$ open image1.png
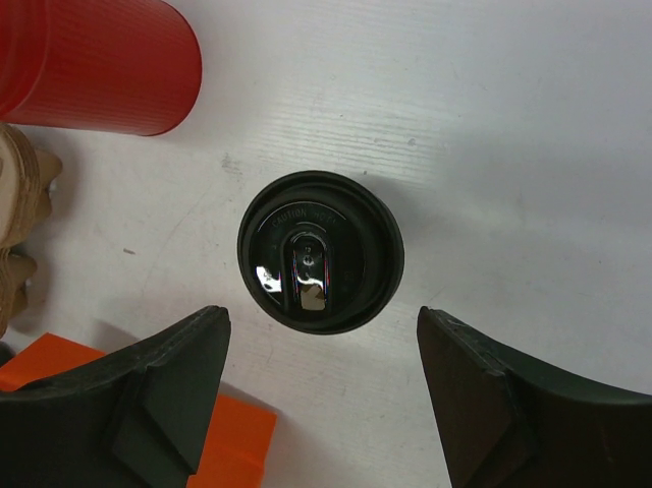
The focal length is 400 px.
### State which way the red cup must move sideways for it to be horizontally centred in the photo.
right

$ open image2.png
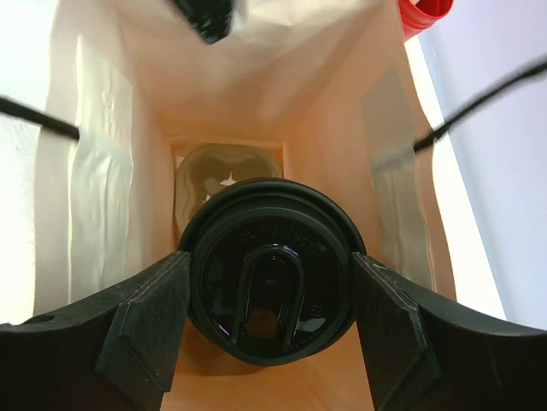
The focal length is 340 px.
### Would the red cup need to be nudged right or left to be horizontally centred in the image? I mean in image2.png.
left

